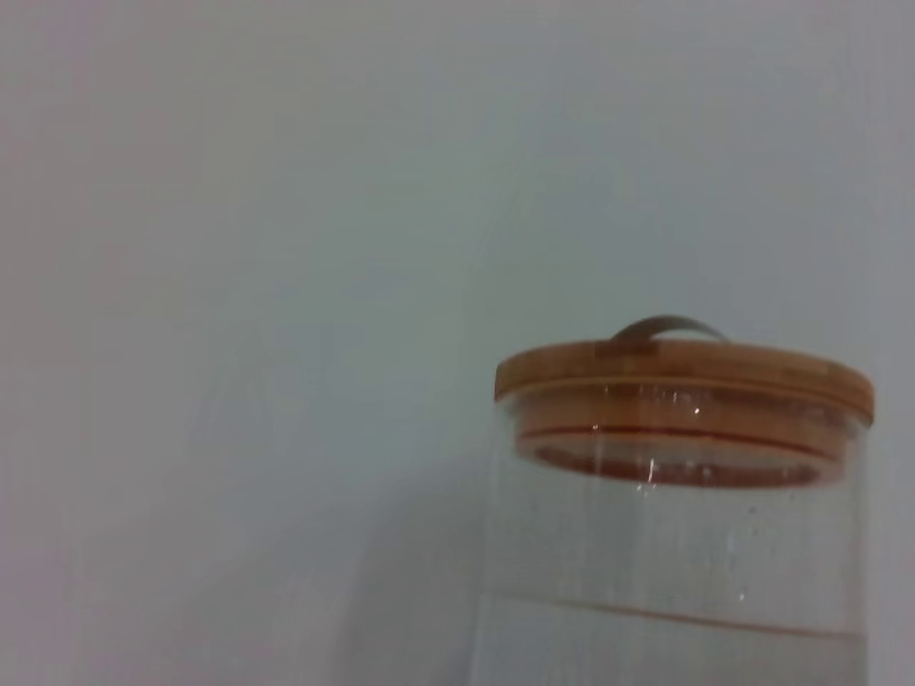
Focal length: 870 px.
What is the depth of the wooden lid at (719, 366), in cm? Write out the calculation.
True span ≈ 12.2 cm
Edge pixels: (520, 353), (865, 377)
Apparent span = sqrt((865 - 520)^2 + (377 - 353)^2) = 346 px
Depth = focal length * true span / apparent span = 870 * 12.2 / 346 = 30.7 cm
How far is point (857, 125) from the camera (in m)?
0.528
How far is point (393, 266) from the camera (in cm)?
46.2
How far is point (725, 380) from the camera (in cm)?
29.1
